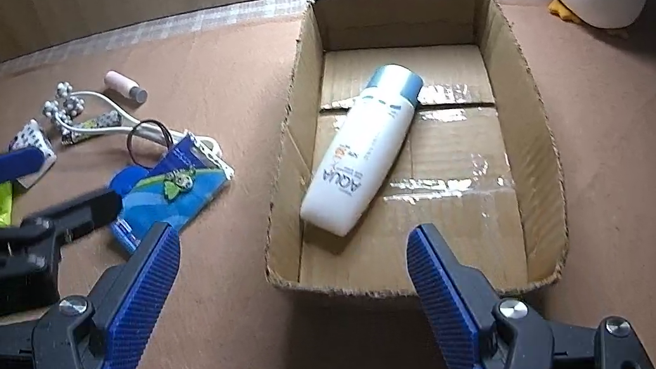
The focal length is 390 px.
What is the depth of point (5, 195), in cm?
36.2
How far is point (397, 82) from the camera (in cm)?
30.2
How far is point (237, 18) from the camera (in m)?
0.479
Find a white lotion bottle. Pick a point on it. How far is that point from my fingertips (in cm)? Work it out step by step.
Where the fingertips would meet: pixel (294, 234), depth ~ 12.9 cm
White lotion bottle: pixel (363, 150), depth ~ 27.1 cm
Ahead = object depth - fingertip depth = 27.1 - 12.9 = 14.2 cm
Right of the fingertips ~ 5.0 cm
Down from the fingertips ~ -2.0 cm
Straight-line distance = sqrt(ahead**2 + right**2 + down**2) = sqrt(14.2**2 + 5.0**2 + (-2.0)**2) = 15.2 cm
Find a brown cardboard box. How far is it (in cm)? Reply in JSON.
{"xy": [540, 144], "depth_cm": 21.9}
